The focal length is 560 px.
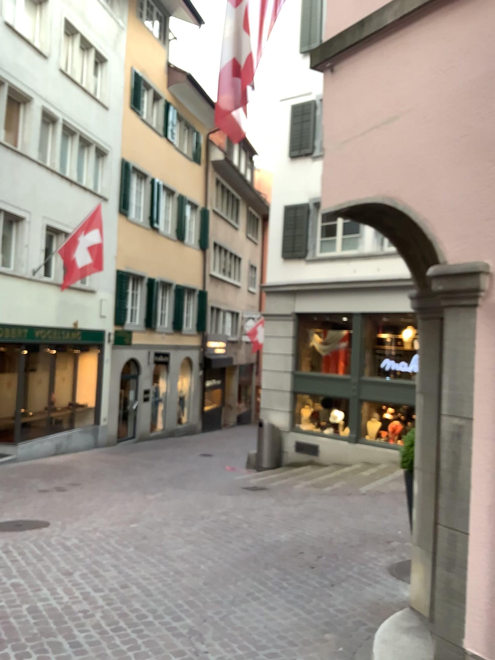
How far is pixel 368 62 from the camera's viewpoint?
3203 millimetres

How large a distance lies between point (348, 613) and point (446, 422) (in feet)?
7.00

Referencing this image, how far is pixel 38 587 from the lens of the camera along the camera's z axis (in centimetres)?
431

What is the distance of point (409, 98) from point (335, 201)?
0.68 metres

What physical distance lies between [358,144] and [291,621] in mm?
3206

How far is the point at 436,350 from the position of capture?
366 cm

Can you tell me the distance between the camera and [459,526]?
253cm

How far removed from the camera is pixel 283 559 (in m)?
4.99

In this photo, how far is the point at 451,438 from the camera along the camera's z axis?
2.63 meters

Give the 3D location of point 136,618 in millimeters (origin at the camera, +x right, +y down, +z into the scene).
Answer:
(-768, 1996, 3834)

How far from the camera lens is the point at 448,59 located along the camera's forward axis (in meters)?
2.74

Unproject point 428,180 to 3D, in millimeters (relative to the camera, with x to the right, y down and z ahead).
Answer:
(902, -742, 2807)

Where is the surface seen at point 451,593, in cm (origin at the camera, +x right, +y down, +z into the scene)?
(93, 122, 256)

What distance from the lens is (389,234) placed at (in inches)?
139

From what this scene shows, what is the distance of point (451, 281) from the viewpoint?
264 centimetres
